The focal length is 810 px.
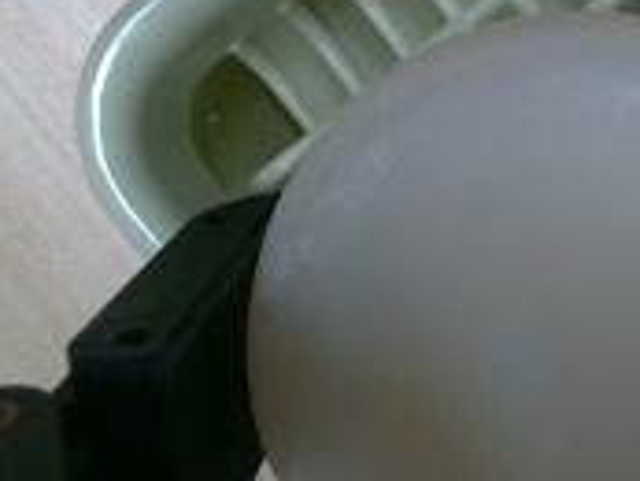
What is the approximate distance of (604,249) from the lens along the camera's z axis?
68 millimetres

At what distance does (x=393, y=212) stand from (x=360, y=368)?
0.050ft

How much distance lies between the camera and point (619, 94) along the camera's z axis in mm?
67

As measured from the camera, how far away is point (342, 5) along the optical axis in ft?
0.377

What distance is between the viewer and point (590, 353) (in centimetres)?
7.1

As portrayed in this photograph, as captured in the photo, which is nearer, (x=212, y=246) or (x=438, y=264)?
(x=438, y=264)

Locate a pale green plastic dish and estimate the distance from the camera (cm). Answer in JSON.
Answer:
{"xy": [253, 20], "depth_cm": 10.6}

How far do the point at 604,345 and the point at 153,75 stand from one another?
2.58 inches

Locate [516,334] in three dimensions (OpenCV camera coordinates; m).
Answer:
(0.018, 0.009, 0.072)

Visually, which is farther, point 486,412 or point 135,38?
point 135,38

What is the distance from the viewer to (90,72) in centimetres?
10.6

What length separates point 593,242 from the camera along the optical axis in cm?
6.9

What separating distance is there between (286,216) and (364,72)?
0.151ft

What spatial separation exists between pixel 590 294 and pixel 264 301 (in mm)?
31

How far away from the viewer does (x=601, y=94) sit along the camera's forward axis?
0.222 ft

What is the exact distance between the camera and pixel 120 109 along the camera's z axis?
0.106 metres

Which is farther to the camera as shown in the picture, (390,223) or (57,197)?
(57,197)

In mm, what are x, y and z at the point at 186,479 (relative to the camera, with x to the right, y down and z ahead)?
(-11, 21, 75)
